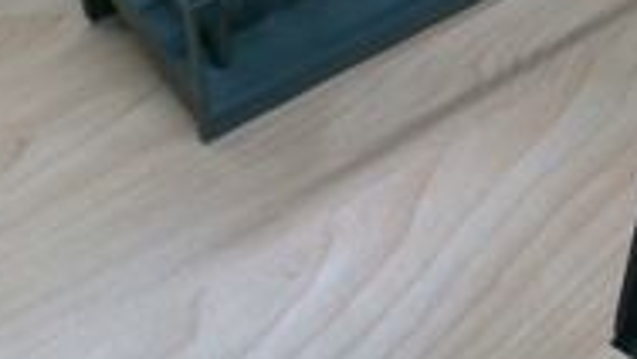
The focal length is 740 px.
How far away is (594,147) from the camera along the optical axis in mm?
277

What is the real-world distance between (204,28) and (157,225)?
0.075 meters

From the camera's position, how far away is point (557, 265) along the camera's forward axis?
24.1 centimetres

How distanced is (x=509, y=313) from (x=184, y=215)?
0.108 meters

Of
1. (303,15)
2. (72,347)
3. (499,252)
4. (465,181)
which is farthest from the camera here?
(303,15)

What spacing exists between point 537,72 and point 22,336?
217mm

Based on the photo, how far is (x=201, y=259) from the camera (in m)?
0.235

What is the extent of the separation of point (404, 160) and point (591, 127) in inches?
2.85

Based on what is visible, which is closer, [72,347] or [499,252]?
[72,347]

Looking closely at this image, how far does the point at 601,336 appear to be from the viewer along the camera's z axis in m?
0.225

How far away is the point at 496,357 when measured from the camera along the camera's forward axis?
0.218 meters

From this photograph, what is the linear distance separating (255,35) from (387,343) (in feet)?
0.421

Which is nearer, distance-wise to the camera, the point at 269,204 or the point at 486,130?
the point at 269,204

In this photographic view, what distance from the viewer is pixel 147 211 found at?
0.246m

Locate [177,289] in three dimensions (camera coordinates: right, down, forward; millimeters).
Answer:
(-44, 34, 226)

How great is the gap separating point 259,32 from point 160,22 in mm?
38

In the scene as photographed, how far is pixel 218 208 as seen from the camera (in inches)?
9.79

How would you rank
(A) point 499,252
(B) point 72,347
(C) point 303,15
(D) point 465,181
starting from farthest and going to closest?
(C) point 303,15 → (D) point 465,181 → (A) point 499,252 → (B) point 72,347

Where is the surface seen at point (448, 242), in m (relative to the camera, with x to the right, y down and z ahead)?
(0.041, 0.021, 0.245)

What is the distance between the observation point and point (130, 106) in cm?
28.1

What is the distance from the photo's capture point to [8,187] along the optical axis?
25.0 cm

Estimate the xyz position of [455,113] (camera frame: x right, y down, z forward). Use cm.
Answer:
(5.1, -2.5, 28.6)
